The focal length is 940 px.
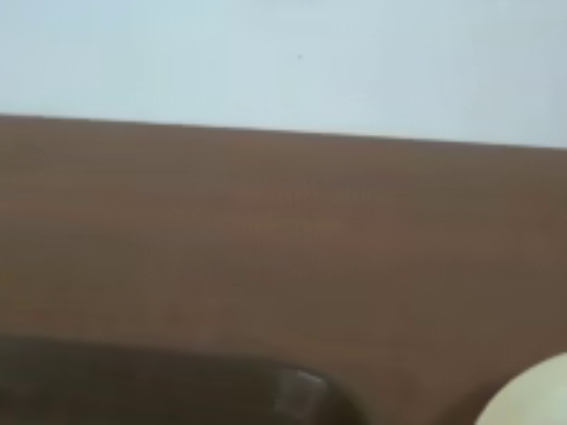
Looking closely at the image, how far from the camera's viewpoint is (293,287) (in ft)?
1.53

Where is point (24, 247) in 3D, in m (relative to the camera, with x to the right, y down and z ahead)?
(-0.139, 0.019, 0.493)

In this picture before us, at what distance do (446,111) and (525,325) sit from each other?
21.6cm

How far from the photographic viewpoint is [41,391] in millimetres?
385

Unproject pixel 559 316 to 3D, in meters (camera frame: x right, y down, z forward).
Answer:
(0.129, 0.050, 0.451)

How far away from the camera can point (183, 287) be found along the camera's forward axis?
46.3 cm

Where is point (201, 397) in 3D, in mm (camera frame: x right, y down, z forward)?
(-35, 77, 384)

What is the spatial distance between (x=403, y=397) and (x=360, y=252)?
0.12 meters

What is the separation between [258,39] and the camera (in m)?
0.61

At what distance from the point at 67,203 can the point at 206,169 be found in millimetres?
92

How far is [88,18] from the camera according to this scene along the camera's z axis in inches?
24.38

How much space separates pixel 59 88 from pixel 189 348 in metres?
0.29

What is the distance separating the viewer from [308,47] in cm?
61.4

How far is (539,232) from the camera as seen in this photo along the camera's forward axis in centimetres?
52.4

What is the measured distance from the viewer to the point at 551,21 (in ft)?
1.94

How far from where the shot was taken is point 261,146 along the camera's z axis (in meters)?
0.62
